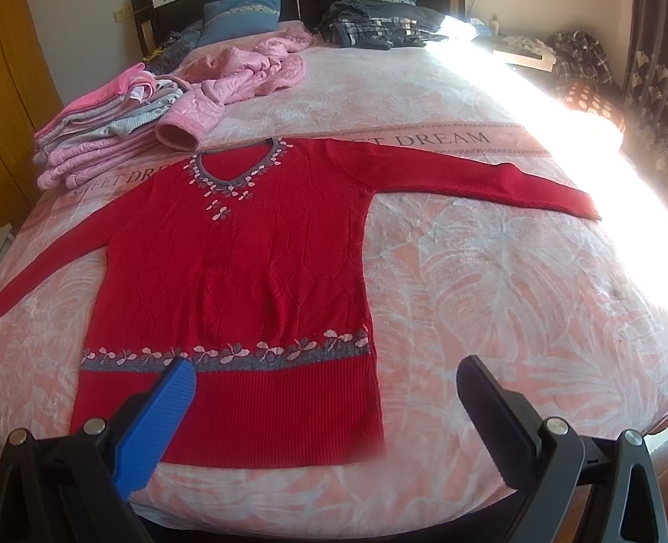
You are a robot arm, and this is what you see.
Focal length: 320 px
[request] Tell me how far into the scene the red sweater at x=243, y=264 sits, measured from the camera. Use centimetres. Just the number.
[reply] 40.6
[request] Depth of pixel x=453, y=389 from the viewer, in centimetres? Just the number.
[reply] 29.0
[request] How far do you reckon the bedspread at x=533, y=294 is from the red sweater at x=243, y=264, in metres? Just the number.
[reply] 0.377
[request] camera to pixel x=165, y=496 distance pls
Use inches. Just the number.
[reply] 9.0
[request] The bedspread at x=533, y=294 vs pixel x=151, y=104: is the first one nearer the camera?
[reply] yes
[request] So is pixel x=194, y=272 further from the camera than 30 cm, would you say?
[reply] yes
